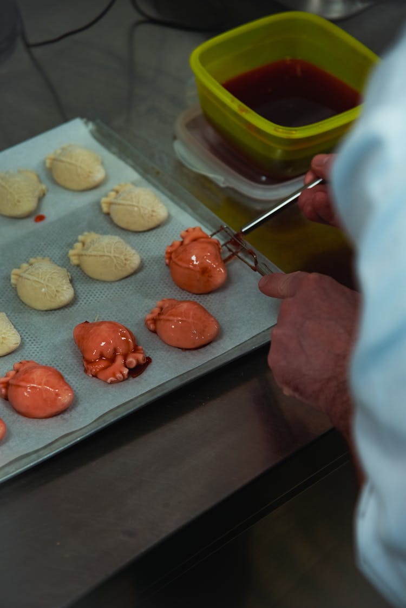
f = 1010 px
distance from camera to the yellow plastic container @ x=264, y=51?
1231 millimetres.

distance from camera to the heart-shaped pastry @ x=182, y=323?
981 millimetres.

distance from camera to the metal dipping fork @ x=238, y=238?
1050 millimetres.

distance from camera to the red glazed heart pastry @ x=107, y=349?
968 millimetres.

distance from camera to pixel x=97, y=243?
1064 millimetres.

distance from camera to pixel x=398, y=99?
653 millimetres.

